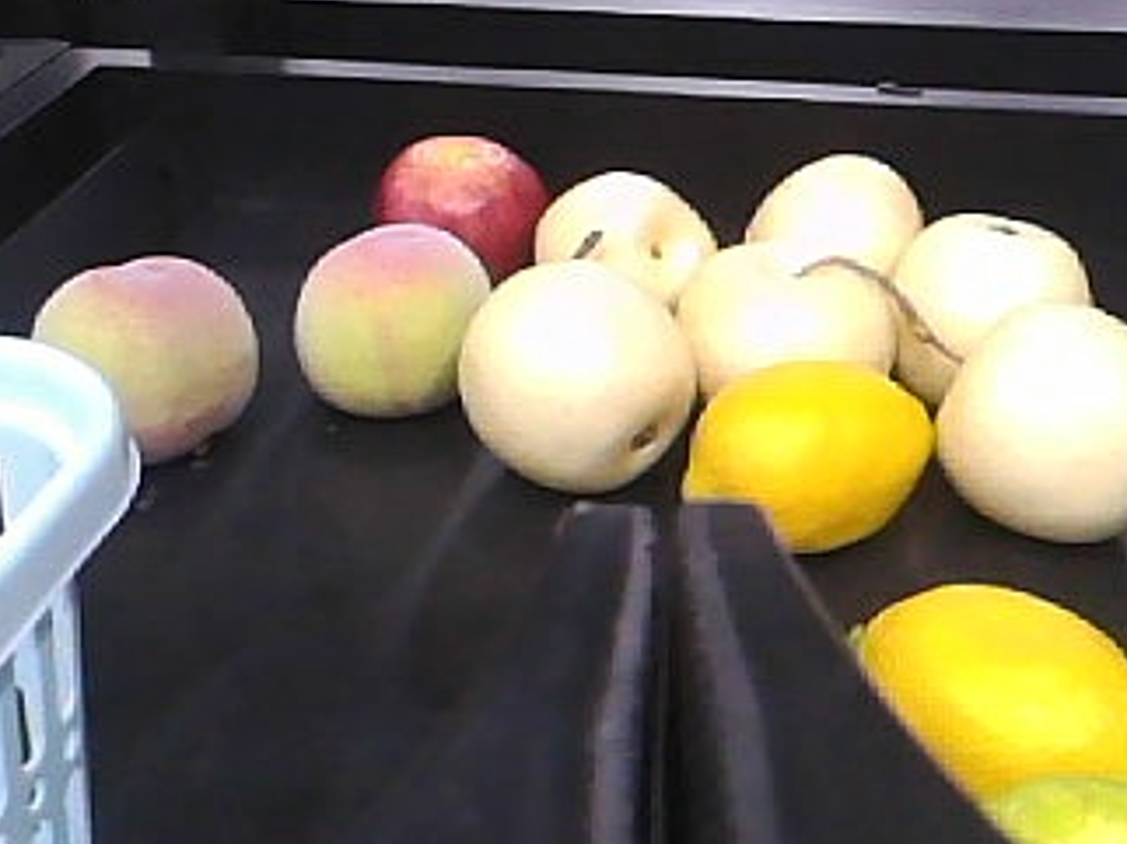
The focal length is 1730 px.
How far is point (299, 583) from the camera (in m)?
0.588
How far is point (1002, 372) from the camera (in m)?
0.589
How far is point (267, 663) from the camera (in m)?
0.550
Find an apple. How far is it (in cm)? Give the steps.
Location: (386, 306)
Edge pixels: (354, 410), (416, 224)
Apparent size = sqrt((416 - 354)^2 + (410 - 224)^2) = 196 px
Physical size ≈ 7.7 cm
Depth = focal length * physical size / apparent size = 1730 * 7.7 / 196 = 68.0 cm
